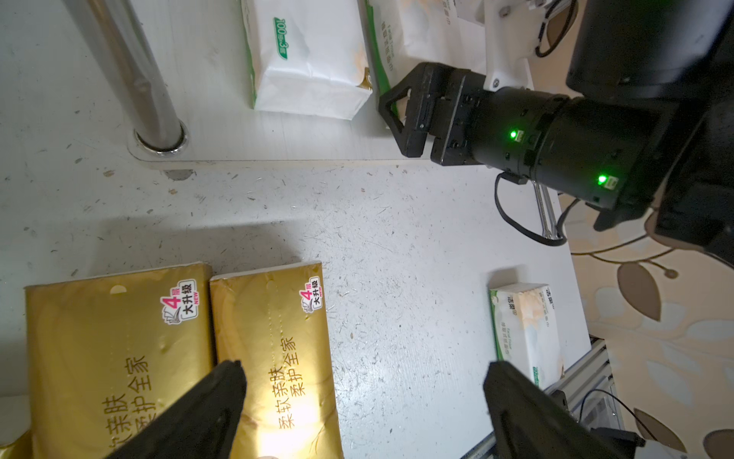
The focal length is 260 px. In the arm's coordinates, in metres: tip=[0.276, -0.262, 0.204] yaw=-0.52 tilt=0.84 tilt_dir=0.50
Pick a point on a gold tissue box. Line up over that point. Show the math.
Gold tissue box: pixel (268, 308)
Spot straight below the gripper: (289, 331)
Error right in the image ~ -0.015 m
Error up in the image ~ 0.017 m
Image right, in the arm's axes = (cos(yaw), sin(yaw)) = (cos(-0.52), sin(-0.52)) = (0.868, -0.497)
Image up, in the arm's axes = (-sin(yaw), cos(yaw)) = (0.497, 0.868)
Move = error right * image right + error up * image up = -0.015 * (0.868, -0.497) + 0.017 * (0.497, 0.868) = (-0.005, 0.022) m
New position = tip + move = (0.276, -0.262) + (-0.005, 0.022) = (0.271, -0.240) m
Length of the move = sqrt((-0.005)**2 + 0.022**2) = 0.023 m
Lined up before moving (within 0.02 m)? 0.023 >= 0.02, so no
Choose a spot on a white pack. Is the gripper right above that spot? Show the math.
White pack: pixel (309, 74)
Spot straight below the gripper: (289, 331)
Error right in the image ~ -0.007 m (measured parallel to the ground, though from here the point appears right of the landing spot)
Error up in the image ~ 0.169 m
Image right, in the arm's axes = (cos(yaw), sin(yaw)) = (cos(-0.52), sin(-0.52)) = (0.868, -0.497)
Image up, in the arm's axes = (-sin(yaw), cos(yaw)) = (0.497, 0.868)
Move = error right * image right + error up * image up = -0.007 * (0.868, -0.497) + 0.169 * (0.497, 0.868) = (0.078, 0.150) m
New position = tip + move = (0.276, -0.262) + (0.078, 0.150) = (0.354, -0.112) m
Length of the move = sqrt(0.078**2 + 0.150**2) = 0.169 m
Lined up (within 0.02 m)? 0.169 >= 0.02, so no
